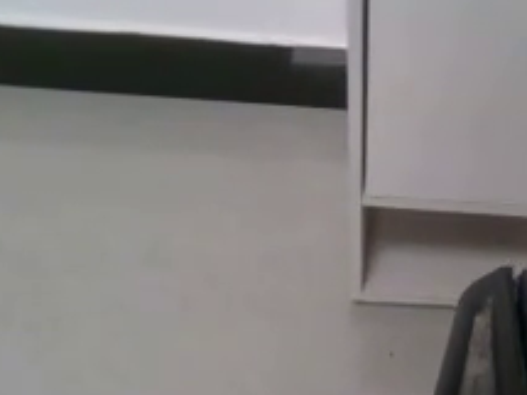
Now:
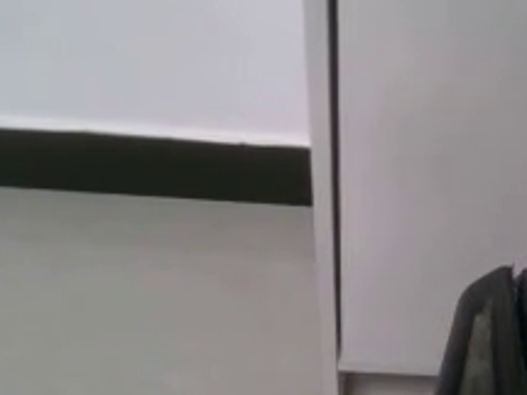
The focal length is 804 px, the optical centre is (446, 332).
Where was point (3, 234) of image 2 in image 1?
[59, 127]
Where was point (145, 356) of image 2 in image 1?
[189, 227]
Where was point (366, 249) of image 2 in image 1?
[391, 72]
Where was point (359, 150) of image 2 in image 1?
out of view
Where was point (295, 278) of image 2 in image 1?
[319, 165]
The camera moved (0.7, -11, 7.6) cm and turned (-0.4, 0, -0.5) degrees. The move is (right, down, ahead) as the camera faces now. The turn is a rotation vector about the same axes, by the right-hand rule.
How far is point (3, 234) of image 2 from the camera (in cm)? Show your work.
Same point in image 1: (59, 127)
Lens distortion: small
Without the rotation = (59, 127) rotated by (0.4, 0, 0.5) degrees = (60, 118)
Parallax in y = 118 - 234 = -116 px
Pixels from centre = 118 - 332 = -214 px
Depth = (focal length · move down - pixels from centre · move ahead) / parallax = (804 · (-11) - (-214) · 7.6) / (-116) = (-8844 - (-1626.4)) / (-116) = -7217.6 / (-116) = 62.2 cm
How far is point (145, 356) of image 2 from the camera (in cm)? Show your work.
Same point in image 1: (189, 227)
Lens distortion: small
Without the rotation = (189, 227) rotated by (0.4, 0, 0.5) degrees = (190, 219)
Parallax in y = 219 - 356 = -137 px
Pixels from centre = 219 - 332 = -113 px
Depth = (focal length · move down - pixels from centre · move ahead) / parallax = (804 · (-11) - (-113) · 7.6) / (-137) = (-8844 - (-858.8)) / (-137) = -7985.2 / (-137) = 58.3 cm
